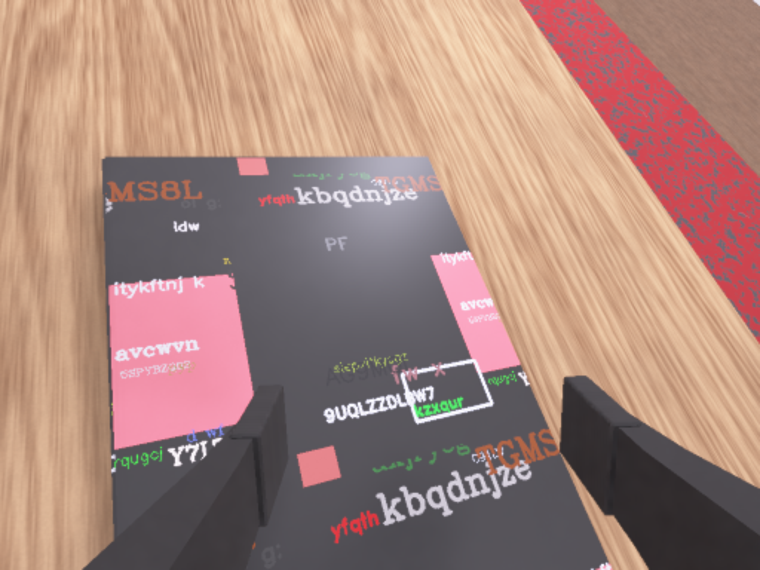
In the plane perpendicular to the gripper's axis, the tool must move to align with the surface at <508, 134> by 64mm right and 84mm up.
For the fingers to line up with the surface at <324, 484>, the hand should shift 26mm left.
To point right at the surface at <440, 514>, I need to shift 7mm right and 40mm down.
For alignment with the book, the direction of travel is left.
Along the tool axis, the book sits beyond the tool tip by 46mm.
